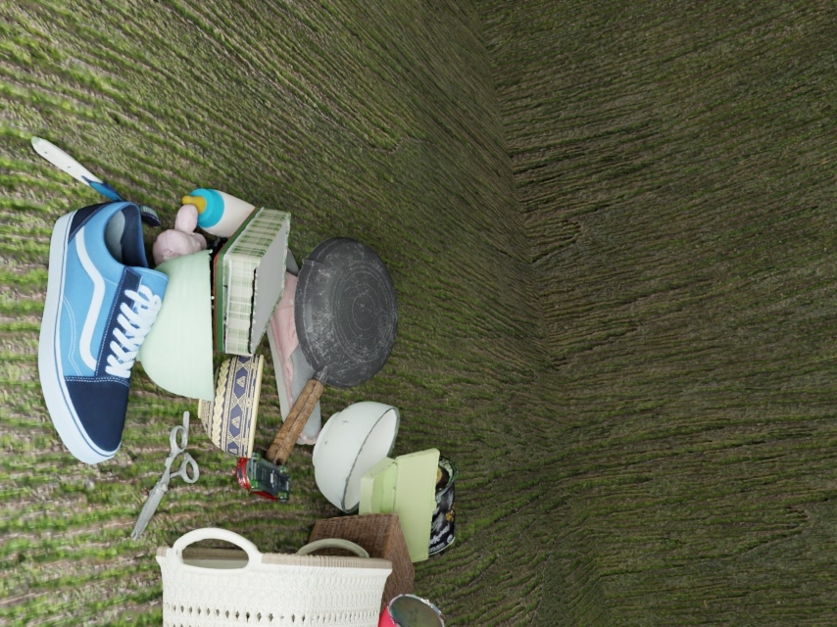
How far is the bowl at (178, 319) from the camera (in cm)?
88.6
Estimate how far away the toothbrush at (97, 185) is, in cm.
90.0
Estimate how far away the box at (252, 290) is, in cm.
101.2
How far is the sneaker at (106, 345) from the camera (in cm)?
79.8
